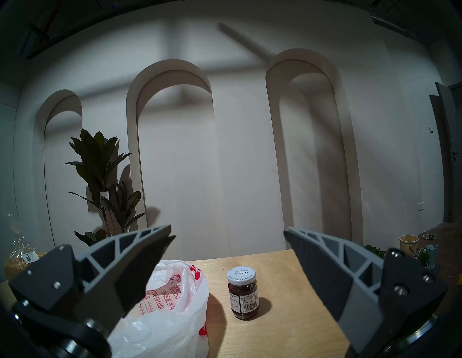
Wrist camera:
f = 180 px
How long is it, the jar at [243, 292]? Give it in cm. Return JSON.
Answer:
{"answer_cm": 10.5}
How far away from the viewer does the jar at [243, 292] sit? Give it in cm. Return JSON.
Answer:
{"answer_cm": 30.7}
